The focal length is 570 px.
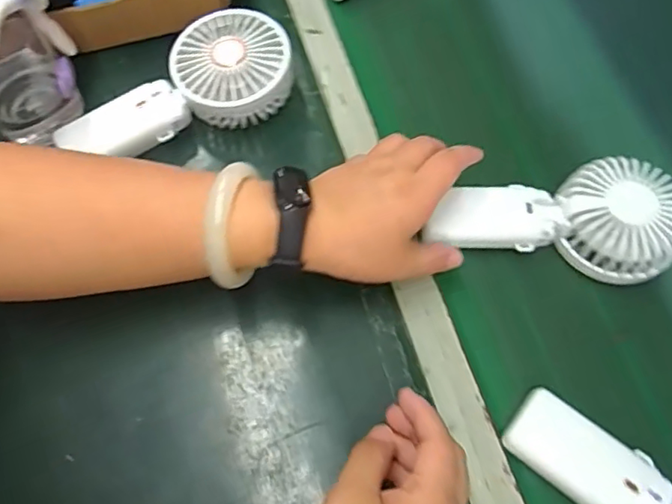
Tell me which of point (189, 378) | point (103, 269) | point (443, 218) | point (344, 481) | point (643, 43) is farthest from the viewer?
point (643, 43)

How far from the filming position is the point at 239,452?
1.157ft

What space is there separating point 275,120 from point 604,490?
33.1cm

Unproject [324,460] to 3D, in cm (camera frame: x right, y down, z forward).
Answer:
(-0.8, 12.8, 35.2)

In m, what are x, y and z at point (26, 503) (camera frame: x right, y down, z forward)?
(-0.186, 0.151, 0.340)

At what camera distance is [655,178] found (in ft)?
1.333

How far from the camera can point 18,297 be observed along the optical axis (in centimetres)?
33.7

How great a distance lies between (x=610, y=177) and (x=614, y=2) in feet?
1.224

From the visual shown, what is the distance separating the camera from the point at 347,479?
0.294 meters

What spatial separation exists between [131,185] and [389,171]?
0.511ft

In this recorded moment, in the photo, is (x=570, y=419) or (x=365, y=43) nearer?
(x=570, y=419)

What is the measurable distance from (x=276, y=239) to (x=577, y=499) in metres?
0.233

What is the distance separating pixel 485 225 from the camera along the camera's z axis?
407 millimetres

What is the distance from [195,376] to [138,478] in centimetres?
6.8

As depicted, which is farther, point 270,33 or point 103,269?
point 270,33

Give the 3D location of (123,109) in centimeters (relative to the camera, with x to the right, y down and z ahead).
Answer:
(-15.6, -10.4, 41.5)

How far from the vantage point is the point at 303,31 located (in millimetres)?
491

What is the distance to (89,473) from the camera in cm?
34.6

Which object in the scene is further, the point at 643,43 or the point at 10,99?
the point at 643,43

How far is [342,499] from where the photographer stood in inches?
11.39

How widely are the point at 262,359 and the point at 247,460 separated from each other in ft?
0.206

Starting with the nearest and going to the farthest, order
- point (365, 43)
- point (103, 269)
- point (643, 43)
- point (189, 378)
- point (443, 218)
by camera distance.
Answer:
point (103, 269)
point (189, 378)
point (443, 218)
point (365, 43)
point (643, 43)

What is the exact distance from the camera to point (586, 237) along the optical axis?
15.55 inches
